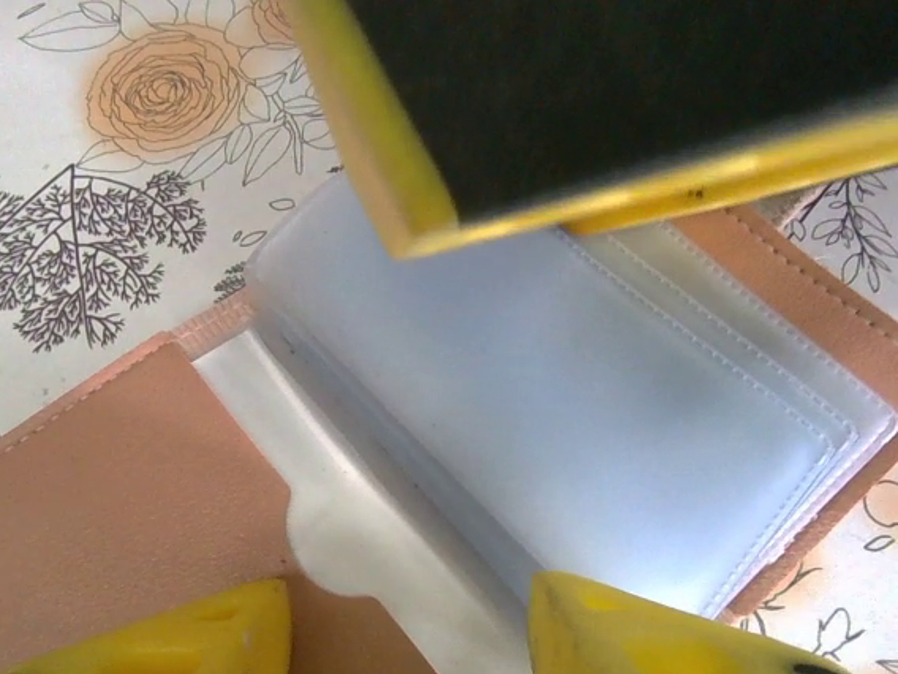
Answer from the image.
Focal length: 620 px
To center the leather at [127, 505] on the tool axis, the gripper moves 4.8 cm left and 0.8 cm up.
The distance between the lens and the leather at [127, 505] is 10.4 cm.
